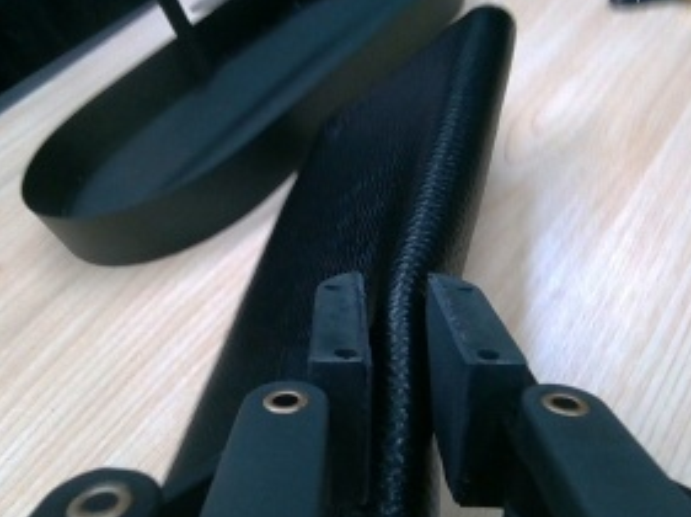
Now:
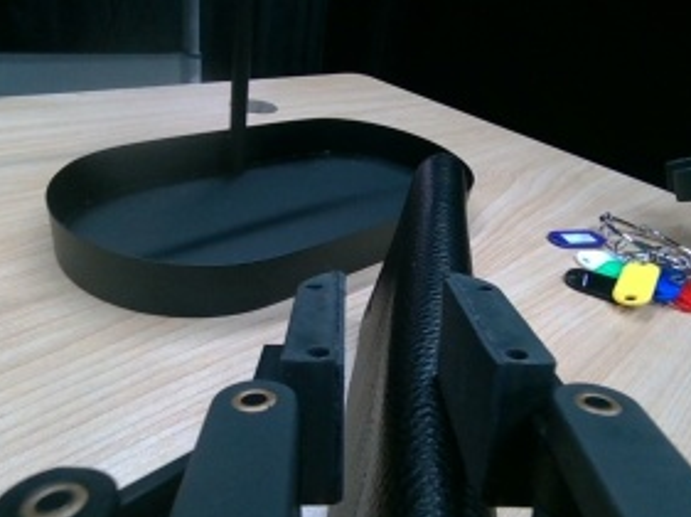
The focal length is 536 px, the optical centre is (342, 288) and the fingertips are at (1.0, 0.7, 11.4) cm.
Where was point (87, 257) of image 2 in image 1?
[88, 233]
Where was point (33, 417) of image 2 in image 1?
[79, 400]
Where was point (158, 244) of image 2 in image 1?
[153, 185]
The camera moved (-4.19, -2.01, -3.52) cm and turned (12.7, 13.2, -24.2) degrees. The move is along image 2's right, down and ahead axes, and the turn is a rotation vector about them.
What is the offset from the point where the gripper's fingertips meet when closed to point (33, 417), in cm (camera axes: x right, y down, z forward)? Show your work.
In image 1: (79, 400)
Lens distortion: small
Without the rotation = (79, 400) rotated by (-12.7, -13.2, 24.2) degrees = (-174, 380)
Parallax in x = -174 - 33 = -207 px
Pixels from centre = -174 - 342 = -516 px
Depth = (focal length · move right - pixels from centre · move ahead) / parallax = (536 · (-4.19) - (-516) · (-3.52)) / (-207) = (-2245.84 - 1816.32) / (-207) = -4062.16 / (-207) = 19.6 cm
Right of the camera ≈ -11.4 cm
Down from the camera ≈ 4.8 cm
Offset = (right, down, depth) - fingertips = (-11.4, 4.8, 19.6) - (1.0, 0.7, 11.4) = (-12.4, 4.1, 8.2) cm
Between the fingers? no
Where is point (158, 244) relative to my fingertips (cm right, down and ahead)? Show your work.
In image 1: (153, 185)
Lens distortion: small
Without the rotation = (153, 185) rotated by (-12.7, -13.2, 24.2) degrees = (53, 198)
Parallax in x = 53 - 158 = -105 px
Pixels from centre = 53 - 342 = -289 px
Depth = (focal length · move right - pixels from centre · move ahead) / parallax = (536 · (-4.19) - (-289) · (-3.52)) / (-105) = (-2245.84 - 1017.28) / (-105) = -3263.12 / (-105) = 31.1 cm
Right of the camera = (x - centre x) · depth / focal length = (158 - 342) · 31.1 / 536 = -10.7 cm
Down from the camera = (y - centre y) · depth / focal length = (244 - 288) · 31.1 / 536 = -2.6 cm
Offset = (right, down, depth) - fingertips = (-10.7, -2.6, 31.1) - (1.0, 0.7, 11.4) = (-11.7, -3.3, 19.7) cm
Between the fingers? no
